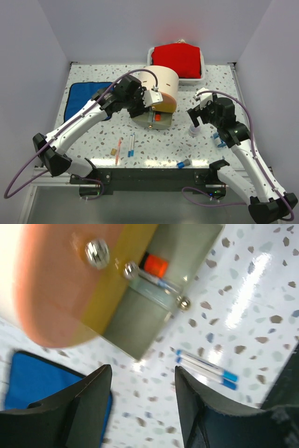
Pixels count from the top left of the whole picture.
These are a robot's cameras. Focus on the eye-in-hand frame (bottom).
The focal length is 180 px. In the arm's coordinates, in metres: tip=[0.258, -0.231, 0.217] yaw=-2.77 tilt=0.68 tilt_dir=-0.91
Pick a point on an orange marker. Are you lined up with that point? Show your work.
Orange marker: pixel (155, 265)
Where the gripper would land, going straight down: (170, 329)
Offset right in the image ≈ -0.024 m
Offset up in the image ≈ 0.111 m
Image right, in the arm's axes = (cos(yaw), sin(yaw)) = (cos(-2.77), sin(-2.77)) = (-0.932, -0.363)
Image up, in the arm's axes = (-sin(yaw), cos(yaw)) = (0.363, -0.932)
Move = offset right × image right + offset up × image up = -0.024 × (-0.932, -0.363) + 0.111 × (0.363, -0.932) = (0.063, -0.095) m
New position = tip + move = (0.258, -0.231) + (0.063, -0.095) = (0.321, -0.326) m
Length of the move = √(0.063² + (-0.095)²) = 0.114 m
Lined up (within 0.02 m)? 0.114 ≥ 0.02, so no
